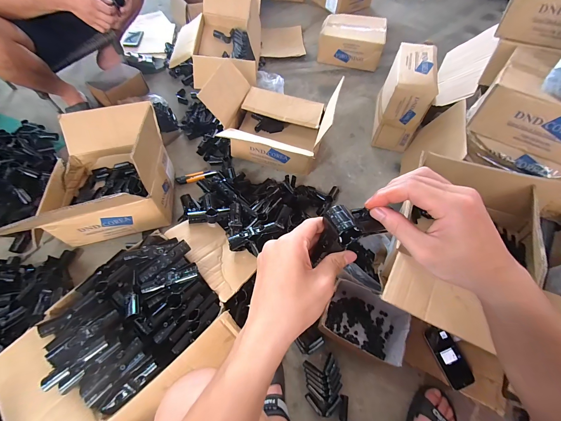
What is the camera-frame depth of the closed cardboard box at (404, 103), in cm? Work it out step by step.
Edge pixels: (430, 44), (383, 149)
Actual size across the line of sight: about 47.4 cm
Size in pixels = sqrt((430 - 383)^2 + (149 - 44)^2) = 115 px
Focal length: about 250 px
Depth = focal length * actual size / size in pixels = 250 * 47.4 / 115 = 103.0 cm
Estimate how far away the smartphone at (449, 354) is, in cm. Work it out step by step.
Edge pixels: (431, 326), (466, 387)
Actual size across the line of sight: about 18.9 cm
Size in pixels = sqrt((466 - 431)^2 + (387 - 326)^2) = 70 px
Depth = focal length * actual size / size in pixels = 250 * 18.9 / 70 = 67.5 cm
